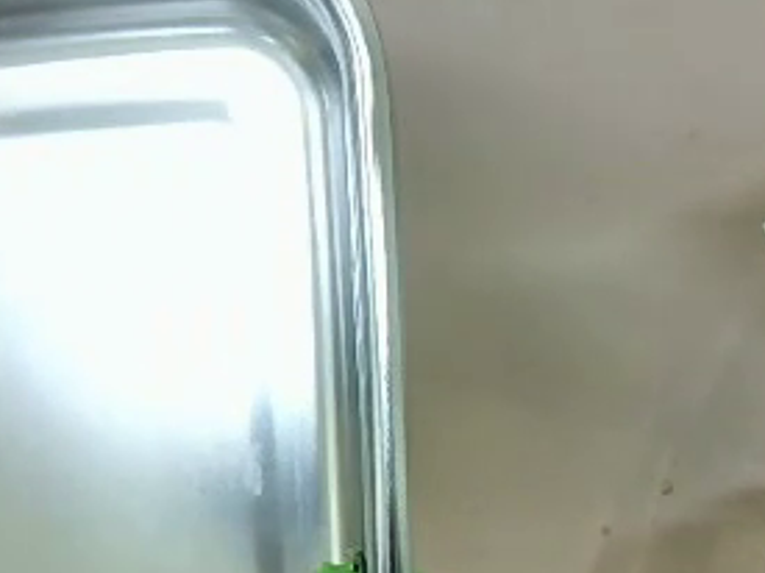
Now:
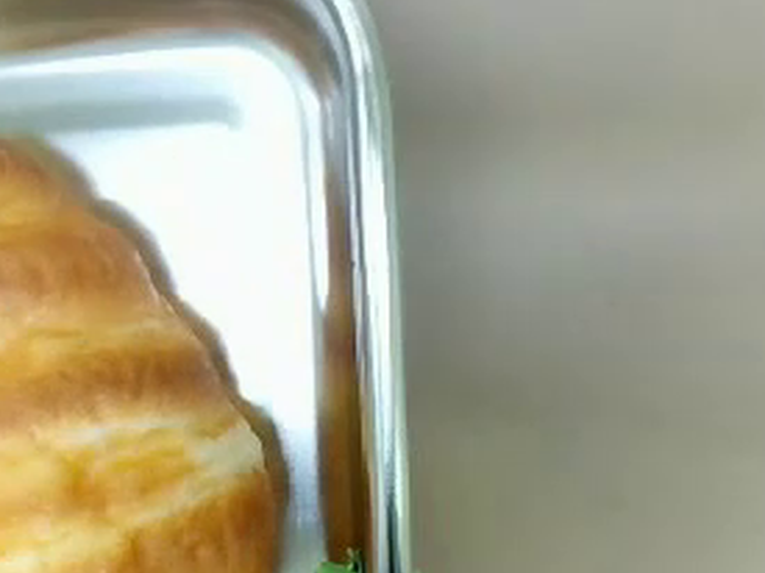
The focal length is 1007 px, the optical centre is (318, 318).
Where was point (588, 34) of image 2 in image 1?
[506, 140]
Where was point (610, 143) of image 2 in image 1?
[513, 211]
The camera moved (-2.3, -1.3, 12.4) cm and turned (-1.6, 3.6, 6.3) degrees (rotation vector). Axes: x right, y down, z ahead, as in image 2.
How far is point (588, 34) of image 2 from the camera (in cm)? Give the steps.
In image 1: (506, 140)
Lens distortion: too large to triangulate
Depth by eye ≈ 20.4 cm
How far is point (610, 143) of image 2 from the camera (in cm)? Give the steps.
In image 1: (513, 211)
Lens distortion: too large to triangulate
Depth by eye ≈ 20.7 cm
